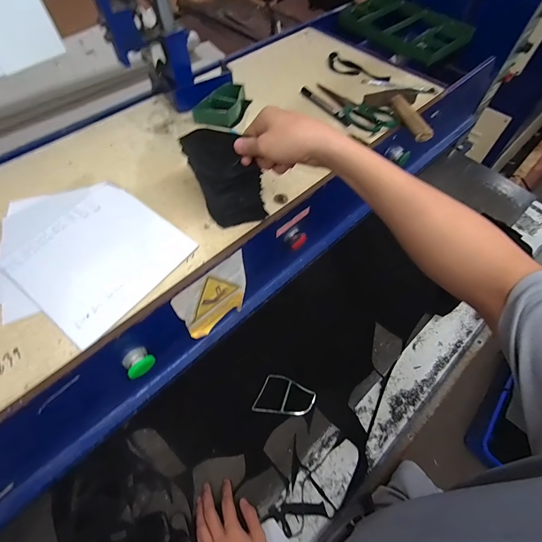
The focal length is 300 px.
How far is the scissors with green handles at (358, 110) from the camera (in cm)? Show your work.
Edge pixels: (322, 91), (396, 118)
Physical span parallel to the image plane ≈ 16.1 cm
Apparent span = sqrt((396 - 322)^2 + (118 - 91)^2) = 79 px
Distance from the camera = focal length * physical span / apparent span = 300 * 16.1 / 79 = 61.1 cm
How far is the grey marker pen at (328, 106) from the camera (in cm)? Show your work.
Edge pixels: (300, 89), (350, 123)
Physical span parallel to the image plane ≈ 12.4 cm
Apparent span = sqrt((350 - 300)^2 + (123 - 89)^2) = 60 px
Distance from the camera = focal length * physical span / apparent span = 300 * 12.4 / 60 = 62.0 cm
